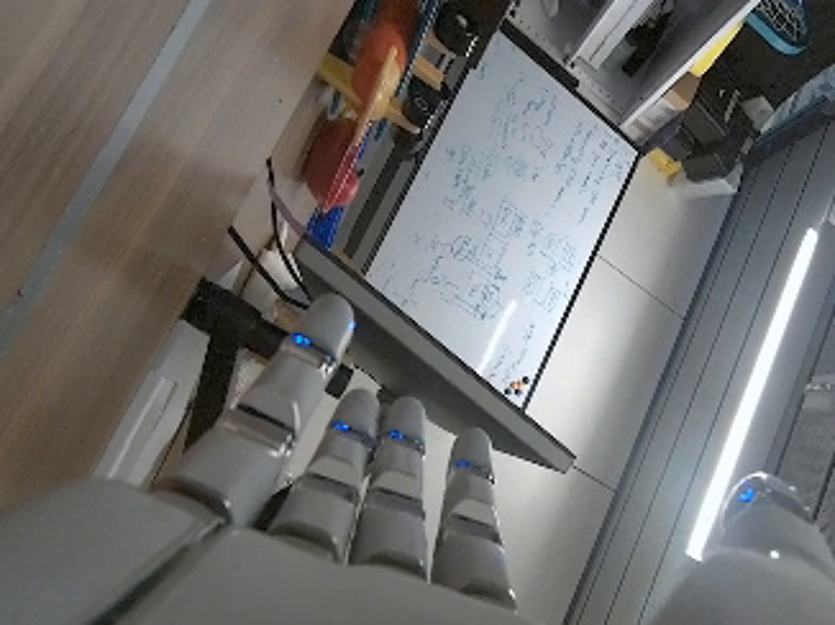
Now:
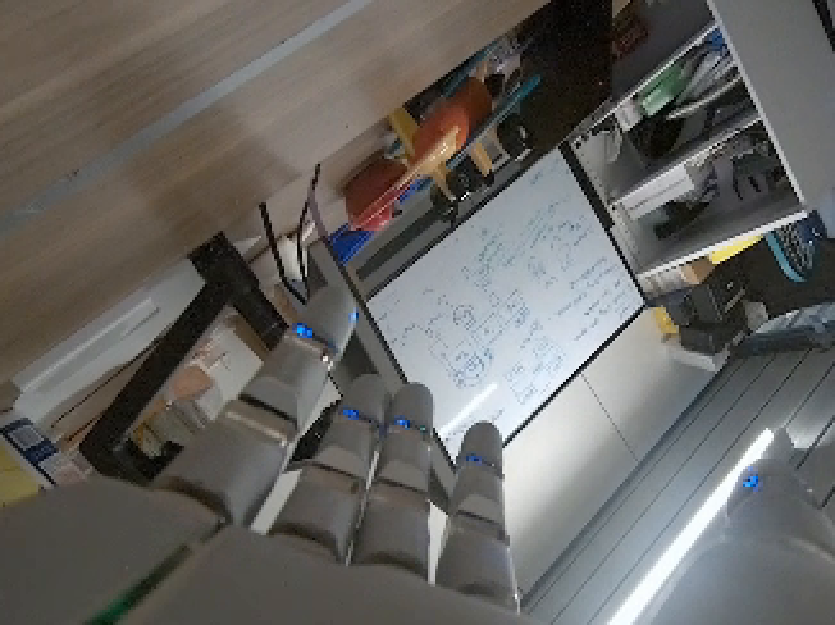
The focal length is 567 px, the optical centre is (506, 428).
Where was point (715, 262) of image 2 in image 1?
[700, 73]
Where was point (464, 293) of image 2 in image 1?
[454, 225]
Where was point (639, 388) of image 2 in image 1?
[659, 242]
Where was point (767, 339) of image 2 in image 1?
[778, 132]
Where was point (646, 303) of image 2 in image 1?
[639, 151]
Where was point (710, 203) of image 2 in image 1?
[673, 10]
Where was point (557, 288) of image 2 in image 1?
[544, 178]
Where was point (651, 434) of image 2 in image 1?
[687, 285]
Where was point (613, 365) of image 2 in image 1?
[626, 231]
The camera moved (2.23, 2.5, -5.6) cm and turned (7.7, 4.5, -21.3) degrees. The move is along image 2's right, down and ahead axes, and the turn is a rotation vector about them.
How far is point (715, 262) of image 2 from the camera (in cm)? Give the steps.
Same point in image 1: (700, 73)
Lens distortion: small, but non-square pixels can throw off triangulation
Estimated depth ≈ 239.6 cm
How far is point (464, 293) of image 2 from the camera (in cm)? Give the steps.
Same point in image 1: (454, 225)
Lens distortion: small, but non-square pixels can throw off triangulation
Estimated depth ≈ 220.7 cm
